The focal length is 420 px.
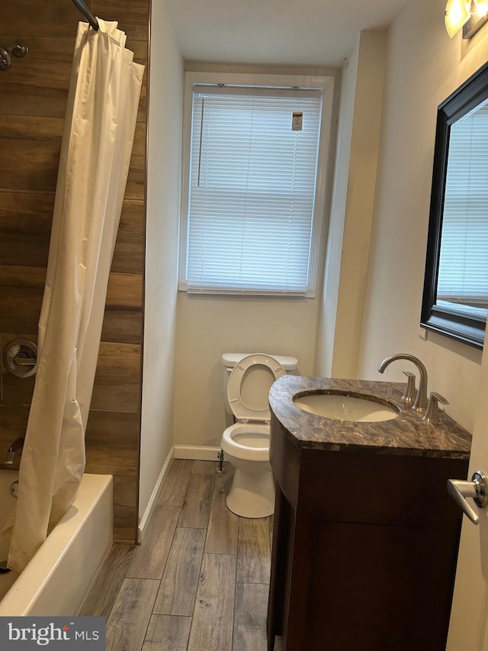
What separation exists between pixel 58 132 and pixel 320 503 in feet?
5.52

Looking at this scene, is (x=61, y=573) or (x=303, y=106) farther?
(x=303, y=106)

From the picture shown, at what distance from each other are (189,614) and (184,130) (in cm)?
254

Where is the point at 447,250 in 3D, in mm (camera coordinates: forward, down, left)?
(1339, -240, -653)

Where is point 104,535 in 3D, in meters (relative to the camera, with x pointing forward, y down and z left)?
(1.83, 0.92, 0.62)

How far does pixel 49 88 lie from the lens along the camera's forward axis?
1672mm

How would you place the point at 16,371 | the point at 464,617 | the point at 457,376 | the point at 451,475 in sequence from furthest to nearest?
the point at 16,371 > the point at 457,376 > the point at 451,475 > the point at 464,617

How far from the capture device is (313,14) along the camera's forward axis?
1.96m

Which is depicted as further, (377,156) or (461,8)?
(377,156)

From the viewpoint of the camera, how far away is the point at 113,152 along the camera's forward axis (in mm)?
1483

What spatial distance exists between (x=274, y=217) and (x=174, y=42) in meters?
1.10

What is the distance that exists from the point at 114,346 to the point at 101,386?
19 centimetres

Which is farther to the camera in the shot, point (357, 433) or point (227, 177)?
point (227, 177)

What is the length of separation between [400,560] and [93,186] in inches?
56.8

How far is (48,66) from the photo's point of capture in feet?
5.47

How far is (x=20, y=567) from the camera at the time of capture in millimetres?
1460

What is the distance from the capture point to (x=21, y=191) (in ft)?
5.65

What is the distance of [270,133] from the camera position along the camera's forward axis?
2.64 metres

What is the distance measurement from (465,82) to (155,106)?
1297 millimetres

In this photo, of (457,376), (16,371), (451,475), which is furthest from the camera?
(16,371)

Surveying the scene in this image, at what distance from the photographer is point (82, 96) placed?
53.9 inches

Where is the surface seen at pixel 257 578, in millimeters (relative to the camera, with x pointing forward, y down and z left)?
(1817, 1101, -58)

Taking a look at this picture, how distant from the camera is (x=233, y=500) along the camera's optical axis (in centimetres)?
231
